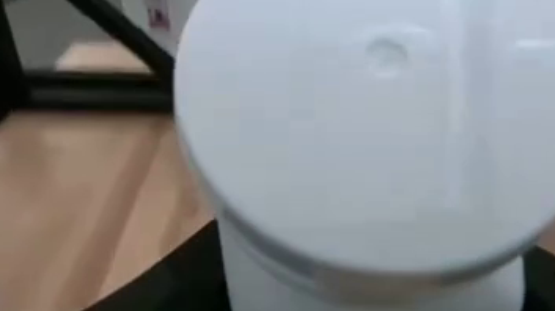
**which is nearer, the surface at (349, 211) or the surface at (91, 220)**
the surface at (349, 211)

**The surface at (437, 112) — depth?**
around 1.8 inches

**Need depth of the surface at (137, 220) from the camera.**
around 17.2 inches

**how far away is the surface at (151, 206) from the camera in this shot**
around 17.7 inches

